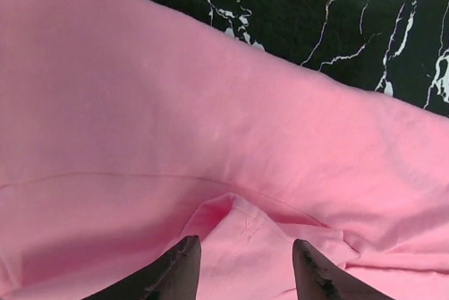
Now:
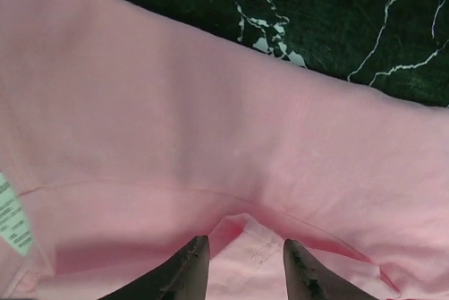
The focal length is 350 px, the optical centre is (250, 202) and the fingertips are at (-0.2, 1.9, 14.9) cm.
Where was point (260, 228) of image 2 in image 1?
[246, 204]
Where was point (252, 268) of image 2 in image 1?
[241, 244]
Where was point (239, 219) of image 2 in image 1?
[221, 200]
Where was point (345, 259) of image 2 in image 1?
[315, 228]
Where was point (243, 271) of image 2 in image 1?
[233, 249]
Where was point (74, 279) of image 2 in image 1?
[43, 289]
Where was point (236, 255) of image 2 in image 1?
[227, 233]
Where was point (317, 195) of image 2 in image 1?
[286, 172]
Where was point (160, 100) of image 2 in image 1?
[139, 85]
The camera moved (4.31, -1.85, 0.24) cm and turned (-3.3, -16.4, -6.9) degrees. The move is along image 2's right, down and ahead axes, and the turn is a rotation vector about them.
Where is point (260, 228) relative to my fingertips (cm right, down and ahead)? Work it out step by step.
In image 1: (246, 204)
Lens distortion: small
Without the rotation = (246, 204) rotated by (3.3, 16.4, 6.9) degrees = (350, 189)
Disparity in x = 350 - 260 = 90 px
Pixels from centre = 350 - 250 = 100 px
Depth = (focal length * move right - pixels from centre * move ahead) / disparity = (350 * 4.31 - 100 * 0.24) / 90 = (1508.5 - 24) / 90 = 1484.5 / 90 = 16.5 cm
Right of the camera = (x - centre x) * depth / focal length = (260 - 250) * 16.5 / 350 = 0.5 cm
Down from the camera = (y - centre y) * depth / focal length = (228 - 202) * 16.5 / 350 = 1.2 cm
From the fingertips = (right, down, depth) - fingertips = (0.5, 1.2, 16.5) - (-0.2, 1.9, 14.9) = (0.7, -0.7, 1.6) cm
Between the fingers? no
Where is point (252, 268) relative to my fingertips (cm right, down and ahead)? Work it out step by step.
In image 1: (241, 244)
Lens distortion: small
Without the rotation = (241, 244) rotated by (3.3, 16.4, 6.9) degrees = (339, 229)
Disparity in x = 339 - 252 = 87 px
Pixels from centre = 339 - 250 = 89 px
Depth = (focal length * move right - pixels from centre * move ahead) / disparity = (350 * 4.31 - 89 * 0.24) / 87 = (1508.5 - 21.36) / 87 = 1487.14 / 87 = 17.1 cm
Right of the camera = (x - centre x) * depth / focal length = (252 - 250) * 17.1 / 350 = 0.1 cm
Down from the camera = (y - centre y) * depth / focal length = (268 - 202) * 17.1 / 350 = 3.2 cm
From the fingertips = (right, down, depth) - fingertips = (0.1, 3.2, 17.1) - (-0.2, 1.9, 14.9) = (0.3, 1.3, 2.2) cm
Between the fingers? no
